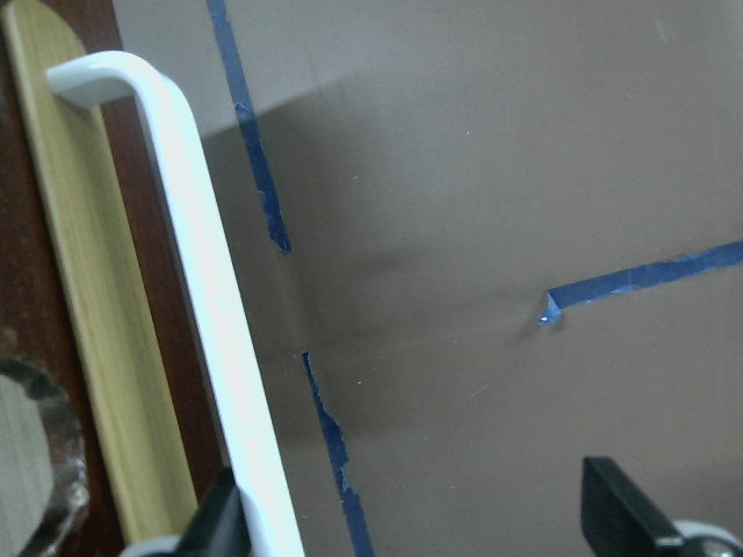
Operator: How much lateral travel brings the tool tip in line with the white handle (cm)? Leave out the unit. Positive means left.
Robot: 9.0
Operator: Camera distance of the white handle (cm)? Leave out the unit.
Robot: 15.3
